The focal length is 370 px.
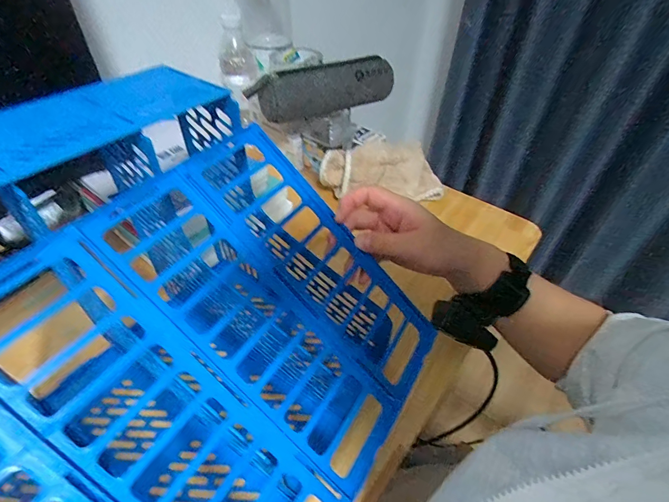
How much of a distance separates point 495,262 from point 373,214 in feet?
0.415

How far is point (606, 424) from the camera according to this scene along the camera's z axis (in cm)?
21.6

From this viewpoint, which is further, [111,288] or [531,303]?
[531,303]

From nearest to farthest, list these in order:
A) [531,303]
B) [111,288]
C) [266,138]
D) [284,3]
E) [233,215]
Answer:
[111,288] → [233,215] → [266,138] → [531,303] → [284,3]

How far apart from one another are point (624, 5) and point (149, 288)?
438 mm

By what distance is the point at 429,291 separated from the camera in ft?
1.337

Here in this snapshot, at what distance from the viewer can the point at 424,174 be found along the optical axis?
608 mm

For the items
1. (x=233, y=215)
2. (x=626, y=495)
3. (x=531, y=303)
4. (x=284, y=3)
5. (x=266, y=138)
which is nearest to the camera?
(x=626, y=495)

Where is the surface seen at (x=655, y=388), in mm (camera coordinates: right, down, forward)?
(186, 79, 215)

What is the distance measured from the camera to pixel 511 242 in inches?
22.59

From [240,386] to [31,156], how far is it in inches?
7.46

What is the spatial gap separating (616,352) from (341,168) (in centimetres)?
41.0

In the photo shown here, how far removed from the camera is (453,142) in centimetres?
93.3

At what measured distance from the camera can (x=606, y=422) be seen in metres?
0.217

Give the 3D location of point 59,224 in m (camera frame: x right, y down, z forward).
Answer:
(-0.370, -0.035, 0.499)

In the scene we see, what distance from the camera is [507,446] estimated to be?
0.259 m

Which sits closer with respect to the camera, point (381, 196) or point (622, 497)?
point (622, 497)

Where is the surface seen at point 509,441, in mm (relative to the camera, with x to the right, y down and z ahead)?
(123, 134, 261)

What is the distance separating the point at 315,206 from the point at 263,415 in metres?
0.168

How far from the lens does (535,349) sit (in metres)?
0.381

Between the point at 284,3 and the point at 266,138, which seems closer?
the point at 266,138

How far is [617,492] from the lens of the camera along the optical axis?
0.519 feet

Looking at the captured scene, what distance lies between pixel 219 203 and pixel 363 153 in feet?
1.107
